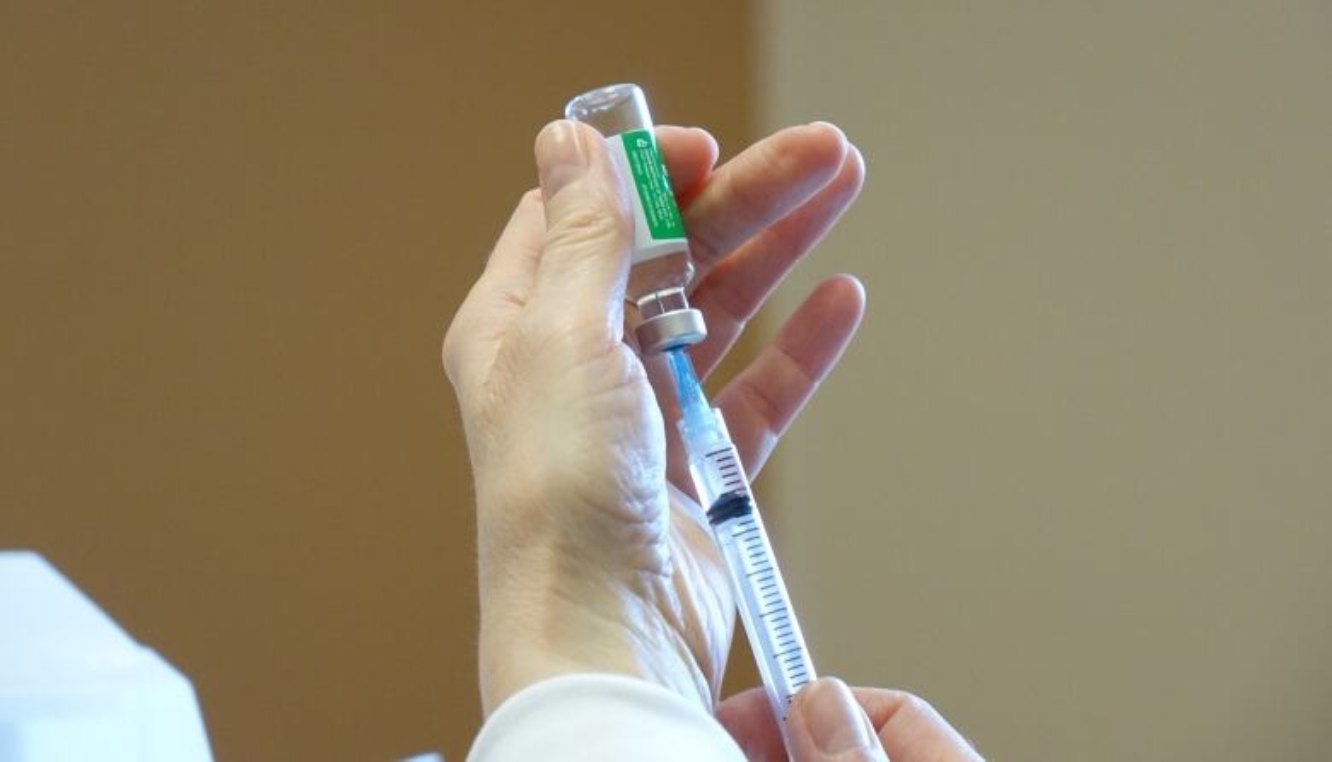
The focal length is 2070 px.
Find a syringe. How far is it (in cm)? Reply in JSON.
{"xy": [741, 544], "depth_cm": 42.4}
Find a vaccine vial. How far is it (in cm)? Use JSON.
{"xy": [649, 217], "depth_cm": 41.5}
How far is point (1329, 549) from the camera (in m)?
0.59
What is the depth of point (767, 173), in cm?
45.4
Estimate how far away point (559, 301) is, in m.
0.40
